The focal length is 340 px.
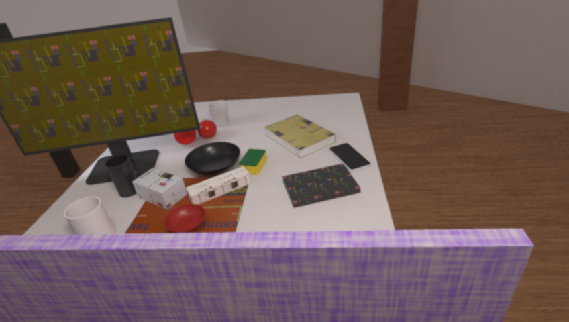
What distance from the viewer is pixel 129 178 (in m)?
1.027

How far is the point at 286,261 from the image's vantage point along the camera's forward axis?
322 mm

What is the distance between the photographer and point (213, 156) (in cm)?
118.4

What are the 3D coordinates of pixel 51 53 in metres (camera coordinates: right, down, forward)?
(-0.659, -0.304, 0.974)

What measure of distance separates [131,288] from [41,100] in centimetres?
93.8

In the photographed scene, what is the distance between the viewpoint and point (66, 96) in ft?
3.424

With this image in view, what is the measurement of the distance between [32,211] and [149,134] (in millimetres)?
1701

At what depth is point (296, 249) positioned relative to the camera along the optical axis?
312 mm

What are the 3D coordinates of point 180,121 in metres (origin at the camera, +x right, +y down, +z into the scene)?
(-0.342, -0.129, 1.136)

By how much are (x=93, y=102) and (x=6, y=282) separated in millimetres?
808

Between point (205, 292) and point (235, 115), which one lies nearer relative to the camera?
point (205, 292)

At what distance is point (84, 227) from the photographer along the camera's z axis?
2.726ft

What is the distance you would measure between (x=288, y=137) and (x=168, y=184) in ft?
1.423

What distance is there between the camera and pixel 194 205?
0.944m

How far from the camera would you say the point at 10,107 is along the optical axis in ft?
3.405

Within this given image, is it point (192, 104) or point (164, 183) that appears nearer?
point (164, 183)

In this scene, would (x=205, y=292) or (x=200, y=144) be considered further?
(x=200, y=144)
